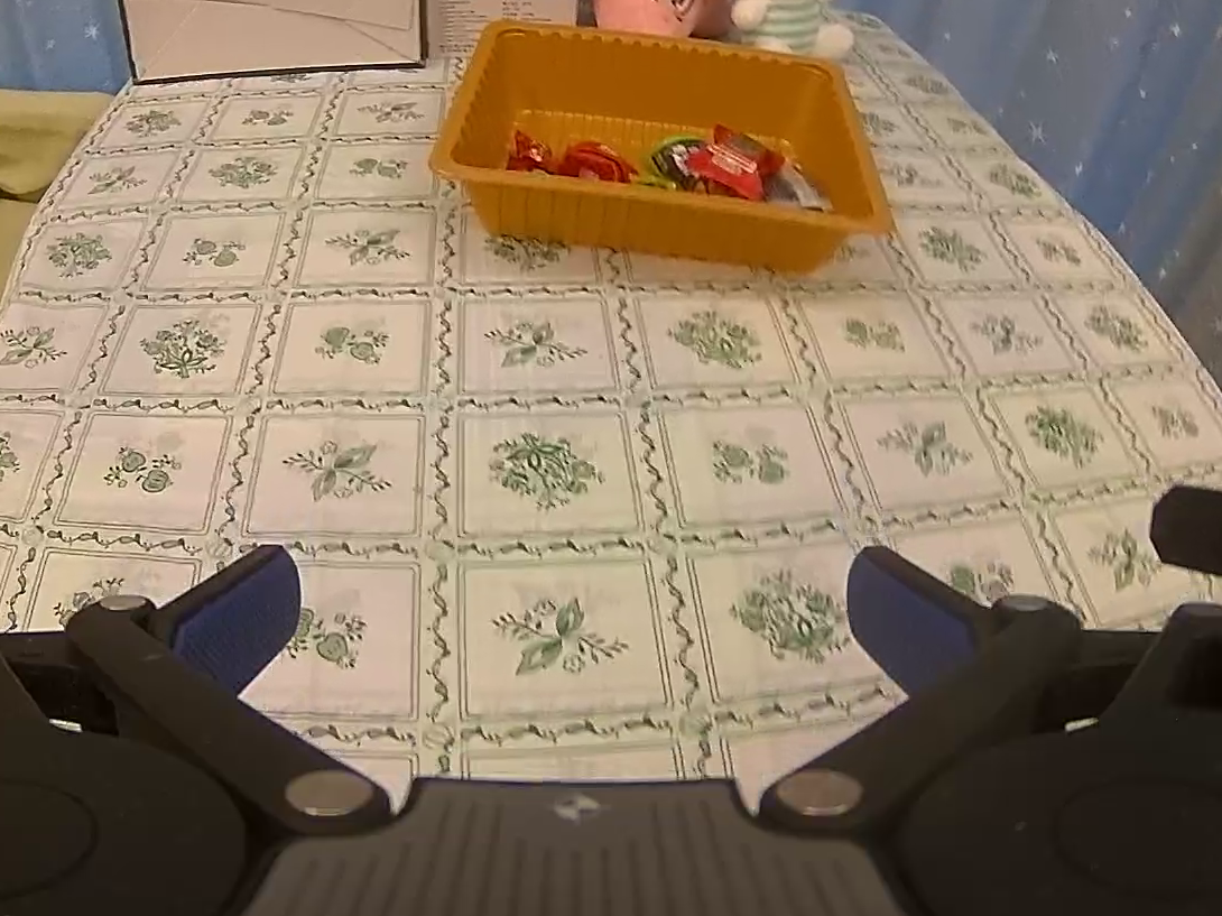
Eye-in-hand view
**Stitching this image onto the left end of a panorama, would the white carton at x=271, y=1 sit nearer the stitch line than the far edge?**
No

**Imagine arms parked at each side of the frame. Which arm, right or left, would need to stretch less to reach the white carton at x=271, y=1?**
Left

